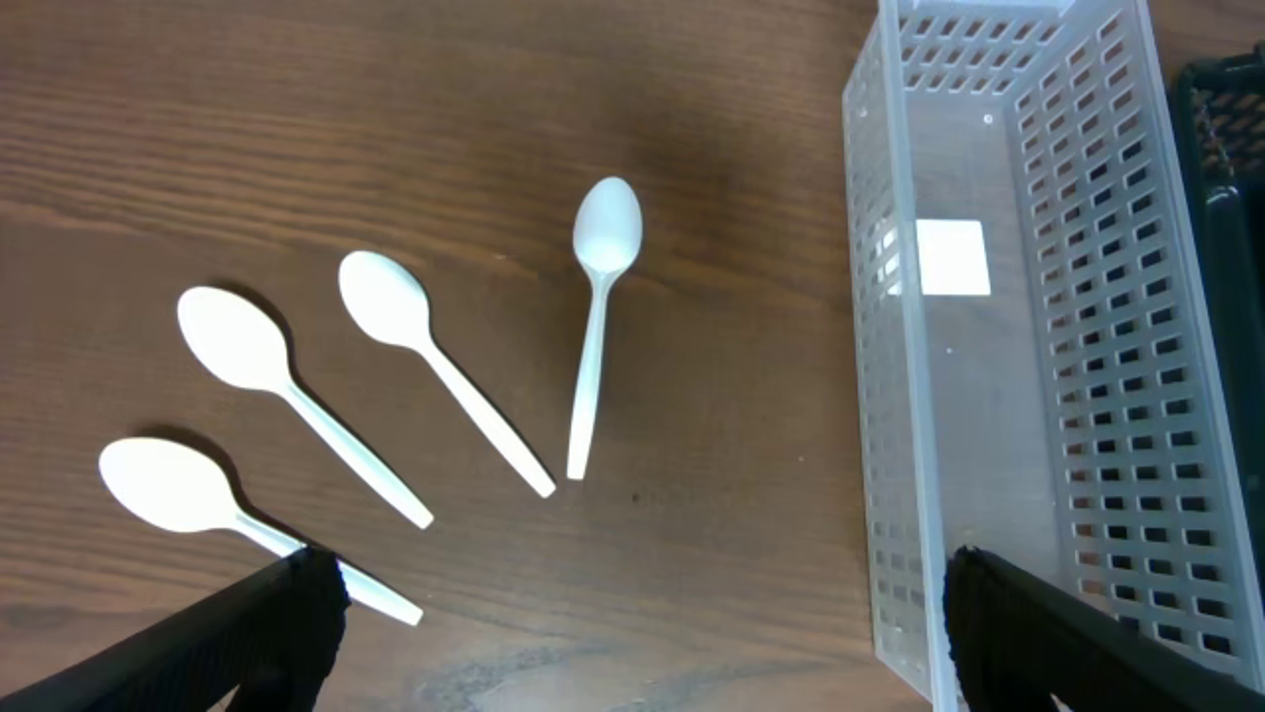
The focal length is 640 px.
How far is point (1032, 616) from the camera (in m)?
0.074
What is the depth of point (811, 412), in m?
0.342
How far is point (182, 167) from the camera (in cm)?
35.2
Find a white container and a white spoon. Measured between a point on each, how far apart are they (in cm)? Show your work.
White container: pixel (1048, 455), depth ≈ 34.2 cm
White spoon: pixel (234, 337), depth ≈ 32.5 cm
Offset across the image ≈ 43.1 cm
Depth offset = 34.2 - 32.5 = 1.7 cm
Total distance = √(offset across the image² + depth offset²) = √(43.1² + 1.7²) = 43.1 cm
